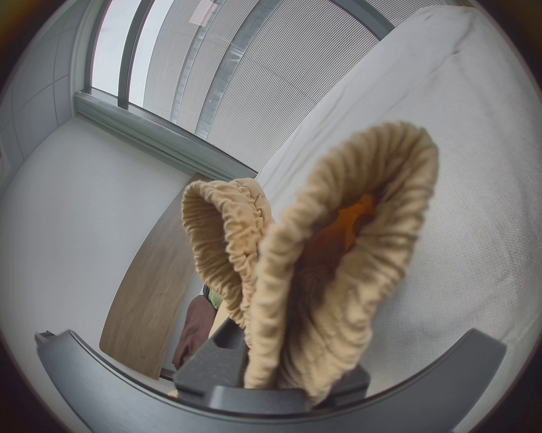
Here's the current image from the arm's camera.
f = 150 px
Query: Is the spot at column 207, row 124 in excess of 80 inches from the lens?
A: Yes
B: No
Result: B
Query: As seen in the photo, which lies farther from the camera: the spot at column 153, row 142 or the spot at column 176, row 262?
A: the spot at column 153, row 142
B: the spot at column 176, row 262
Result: A
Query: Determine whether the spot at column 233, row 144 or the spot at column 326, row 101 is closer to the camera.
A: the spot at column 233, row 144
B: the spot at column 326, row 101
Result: B
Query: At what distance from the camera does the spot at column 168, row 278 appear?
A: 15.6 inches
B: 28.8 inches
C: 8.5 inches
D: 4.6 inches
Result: B
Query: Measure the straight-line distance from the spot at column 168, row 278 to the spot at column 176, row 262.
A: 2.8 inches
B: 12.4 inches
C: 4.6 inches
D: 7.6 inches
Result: C
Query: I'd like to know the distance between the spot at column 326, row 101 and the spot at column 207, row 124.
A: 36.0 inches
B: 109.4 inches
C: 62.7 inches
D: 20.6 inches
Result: A
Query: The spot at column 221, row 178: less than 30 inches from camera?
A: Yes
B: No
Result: B
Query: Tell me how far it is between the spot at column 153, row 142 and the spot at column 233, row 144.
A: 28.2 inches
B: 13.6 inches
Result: A
